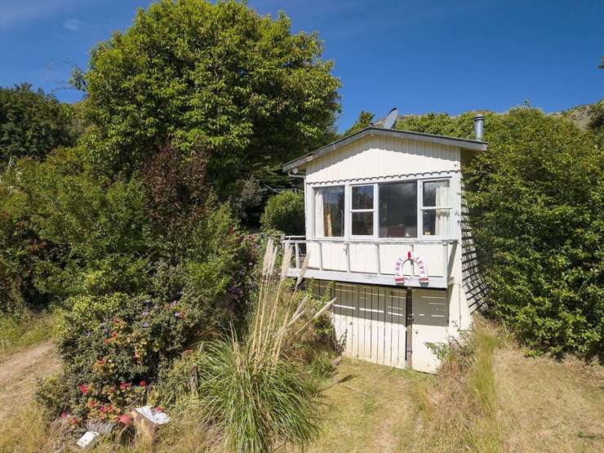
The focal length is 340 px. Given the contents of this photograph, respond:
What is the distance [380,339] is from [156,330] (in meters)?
5.26

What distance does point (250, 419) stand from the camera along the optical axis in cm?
455

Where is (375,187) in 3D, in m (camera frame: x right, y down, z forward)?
(1.75, -0.94, 8.12)

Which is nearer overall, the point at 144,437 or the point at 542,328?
the point at 144,437

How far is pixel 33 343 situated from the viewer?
8.00 m

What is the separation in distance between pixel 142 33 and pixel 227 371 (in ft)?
34.2

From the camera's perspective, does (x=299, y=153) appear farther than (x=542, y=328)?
Yes

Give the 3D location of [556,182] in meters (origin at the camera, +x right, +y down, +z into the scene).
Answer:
(4.23, -0.73, 5.64)

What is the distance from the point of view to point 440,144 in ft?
23.9

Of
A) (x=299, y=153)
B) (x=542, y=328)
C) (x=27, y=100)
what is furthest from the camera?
(x=27, y=100)

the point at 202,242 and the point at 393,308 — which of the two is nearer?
the point at 202,242

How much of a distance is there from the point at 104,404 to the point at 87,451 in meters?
0.59

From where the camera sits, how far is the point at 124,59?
9984 millimetres

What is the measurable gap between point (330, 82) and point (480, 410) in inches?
415

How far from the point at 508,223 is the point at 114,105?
10.8m

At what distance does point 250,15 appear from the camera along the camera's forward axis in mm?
11195

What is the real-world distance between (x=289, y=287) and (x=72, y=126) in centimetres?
2631

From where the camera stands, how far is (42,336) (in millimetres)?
8141

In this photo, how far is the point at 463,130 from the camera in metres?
19.7

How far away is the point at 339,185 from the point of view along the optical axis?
8711 mm

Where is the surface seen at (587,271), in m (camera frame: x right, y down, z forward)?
(4.32, 0.68, 5.13)

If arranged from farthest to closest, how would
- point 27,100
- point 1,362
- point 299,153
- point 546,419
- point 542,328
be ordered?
point 27,100 → point 299,153 → point 1,362 → point 542,328 → point 546,419

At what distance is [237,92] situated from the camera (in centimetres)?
1070
